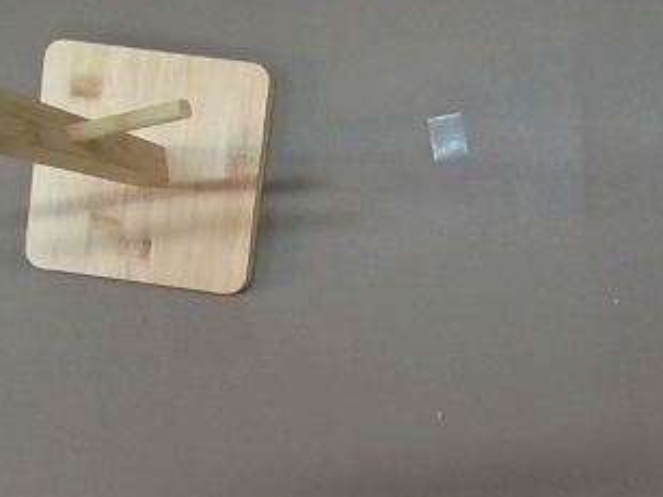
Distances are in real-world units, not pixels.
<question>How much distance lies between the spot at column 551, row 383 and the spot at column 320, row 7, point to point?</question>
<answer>11.9 inches</answer>
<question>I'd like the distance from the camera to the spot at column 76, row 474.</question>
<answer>24.7 inches</answer>
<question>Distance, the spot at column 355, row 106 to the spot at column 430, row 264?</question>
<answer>4.7 inches</answer>
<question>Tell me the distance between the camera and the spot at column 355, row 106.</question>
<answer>23.3 inches</answer>
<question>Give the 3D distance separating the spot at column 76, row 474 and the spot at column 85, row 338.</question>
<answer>3.9 inches</answer>
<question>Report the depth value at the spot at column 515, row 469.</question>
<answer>22.0 inches</answer>
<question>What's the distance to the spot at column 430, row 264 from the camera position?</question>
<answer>22.8 inches</answer>
